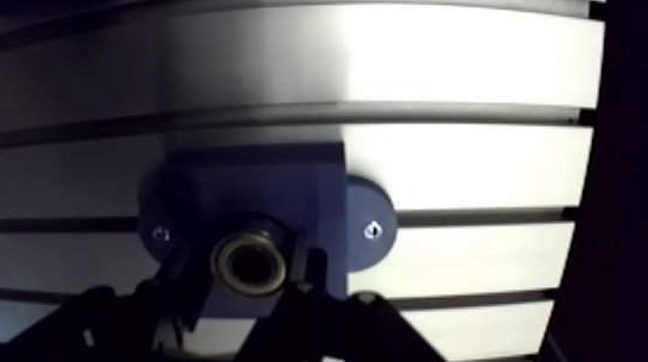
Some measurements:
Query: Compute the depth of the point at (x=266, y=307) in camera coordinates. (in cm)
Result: roughly 20.0 cm
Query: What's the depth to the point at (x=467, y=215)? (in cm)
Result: roughly 21.1 cm
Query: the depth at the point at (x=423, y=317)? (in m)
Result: roughly 0.229 m
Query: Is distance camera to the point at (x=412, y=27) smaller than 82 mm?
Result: no
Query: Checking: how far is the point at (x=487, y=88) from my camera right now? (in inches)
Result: roughly 7.1 in
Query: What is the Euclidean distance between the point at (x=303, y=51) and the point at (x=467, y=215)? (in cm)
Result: roughly 10.8 cm
